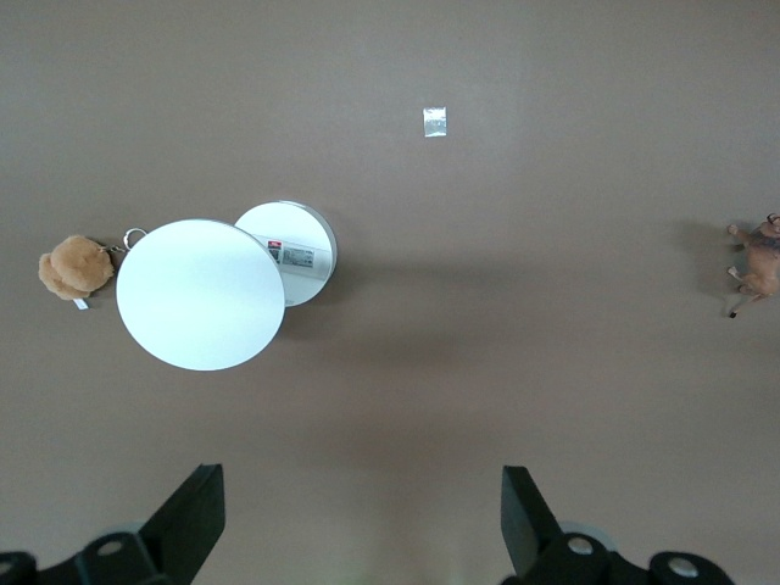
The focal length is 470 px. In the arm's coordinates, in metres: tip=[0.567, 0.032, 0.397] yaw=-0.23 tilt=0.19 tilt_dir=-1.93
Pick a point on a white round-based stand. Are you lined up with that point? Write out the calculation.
White round-based stand: pixel (290, 230)
Going straight down, the gripper lands at: (393, 255)
Offset right in the image ~ -0.111 m
Offset up in the image ~ 0.035 m
Image right, in the arm's axes = (cos(yaw), sin(yaw)) = (cos(-0.23), sin(-0.23)) = (0.974, -0.228)
Image up, in the arm's axes = (-sin(yaw), cos(yaw)) = (0.228, 0.974)
Move = offset right * image right + offset up * image up = -0.111 * (0.974, -0.228) + 0.035 * (0.228, 0.974) = (-0.100, 0.059) m
Goal = tip + move = (0.567, 0.032) + (-0.100, 0.059) = (0.467, 0.091) m
Length of the move = sqrt((-0.100)**2 + 0.059**2) = 0.116 m
Lined up (within 0.02 m)? 0.116 >= 0.02, so no
